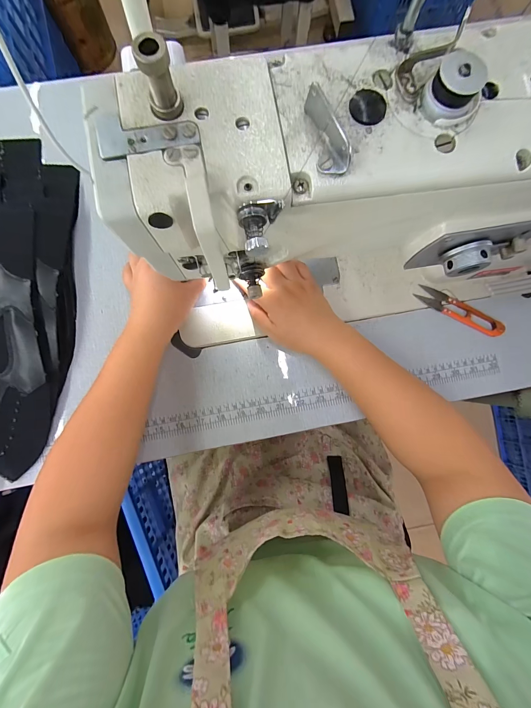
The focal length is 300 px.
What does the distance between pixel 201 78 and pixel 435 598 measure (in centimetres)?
38.2

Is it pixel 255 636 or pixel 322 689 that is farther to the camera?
pixel 255 636

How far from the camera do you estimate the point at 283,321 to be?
34.6 centimetres

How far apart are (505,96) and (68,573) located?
16.67 inches

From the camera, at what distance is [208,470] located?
540 mm

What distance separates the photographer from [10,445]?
350 mm

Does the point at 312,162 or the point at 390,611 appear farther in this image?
the point at 390,611

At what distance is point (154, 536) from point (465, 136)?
68.1cm

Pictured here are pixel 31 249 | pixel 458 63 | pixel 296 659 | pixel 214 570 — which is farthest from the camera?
pixel 31 249

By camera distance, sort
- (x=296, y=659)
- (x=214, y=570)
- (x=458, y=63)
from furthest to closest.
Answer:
(x=214, y=570), (x=296, y=659), (x=458, y=63)

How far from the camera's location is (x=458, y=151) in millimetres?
172

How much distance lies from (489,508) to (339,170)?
11.74 inches

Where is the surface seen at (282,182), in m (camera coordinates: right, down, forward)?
(0.009, -0.095, 0.165)

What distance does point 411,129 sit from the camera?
17.0cm

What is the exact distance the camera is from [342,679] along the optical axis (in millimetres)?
190

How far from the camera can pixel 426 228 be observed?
24.0 cm

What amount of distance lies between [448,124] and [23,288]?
42.8cm

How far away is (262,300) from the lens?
0.357 metres

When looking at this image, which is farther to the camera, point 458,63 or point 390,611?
point 390,611

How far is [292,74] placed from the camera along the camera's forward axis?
0.173 meters

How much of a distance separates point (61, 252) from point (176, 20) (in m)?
1.759

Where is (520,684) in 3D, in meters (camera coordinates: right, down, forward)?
(0.144, 0.187, 0.169)

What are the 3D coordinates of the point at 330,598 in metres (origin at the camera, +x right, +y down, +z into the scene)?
(0.054, 0.205, 0.251)
